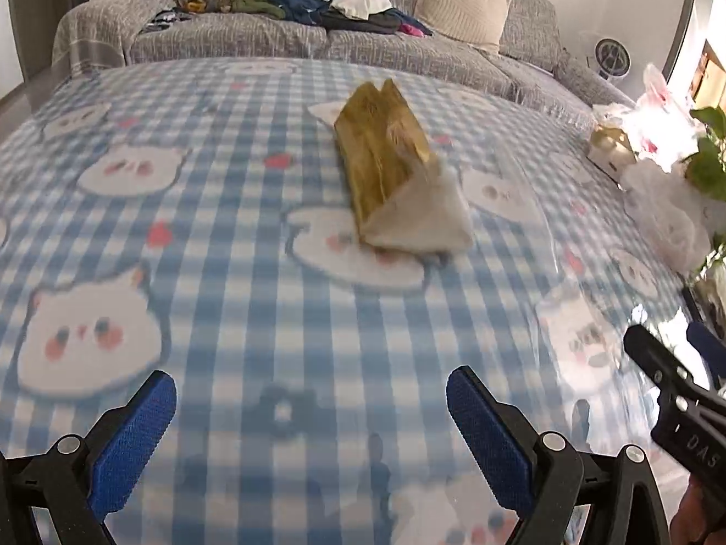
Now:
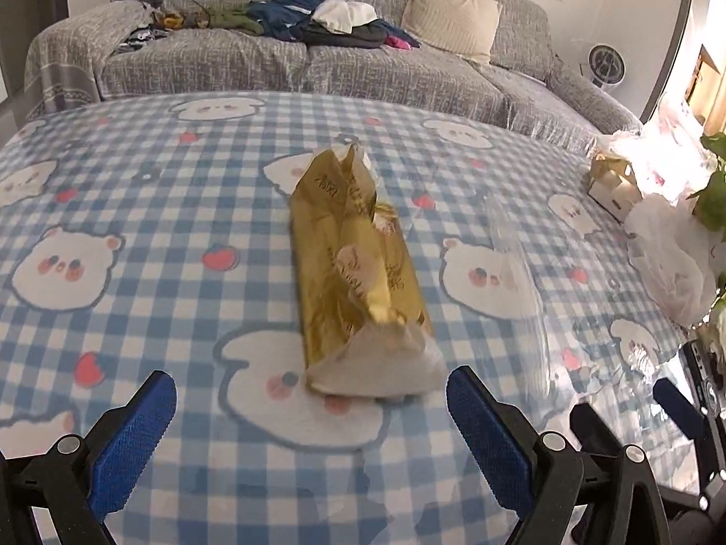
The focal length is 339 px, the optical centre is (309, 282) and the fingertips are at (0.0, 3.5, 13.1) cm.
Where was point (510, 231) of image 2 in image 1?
[516, 168]
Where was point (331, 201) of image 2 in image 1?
[371, 118]
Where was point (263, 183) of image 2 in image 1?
[308, 117]
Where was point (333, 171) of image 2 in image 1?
[373, 95]
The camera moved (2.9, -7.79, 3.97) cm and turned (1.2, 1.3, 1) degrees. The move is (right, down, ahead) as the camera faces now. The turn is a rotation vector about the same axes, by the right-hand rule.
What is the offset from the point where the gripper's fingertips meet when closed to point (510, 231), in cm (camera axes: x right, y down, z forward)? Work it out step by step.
In image 1: (516, 168)
Lens distortion: too large to triangulate
Depth ≈ 29.0 cm
Right of the camera ≈ 19.8 cm
Down from the camera ≈ -5.0 cm
From the fingertips = (right, down, depth) - fingertips = (19.8, -5.0, 29.0) - (0.0, 3.5, 13.1) = (19.8, -8.5, 15.9) cm
Would the fingertips close on that exact spot? no
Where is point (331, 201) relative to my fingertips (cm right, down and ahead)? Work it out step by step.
In image 1: (371, 118)
Lens distortion: too large to triangulate
Depth ≈ 21.6 cm
Right of the camera = (x - centre x) * depth / focal length = (331 - 309) * 21.6 / 339 = 1.4 cm
Down from the camera = (y - centre y) * depth / focal length = (201 - 282) * 21.6 / 339 = -5.2 cm
From the fingertips = (right, down, depth) - fingertips = (1.4, -5.2, 21.6) - (0.0, 3.5, 13.1) = (1.4, -8.7, 8.5) cm
Would the fingertips close on that exact spot? no
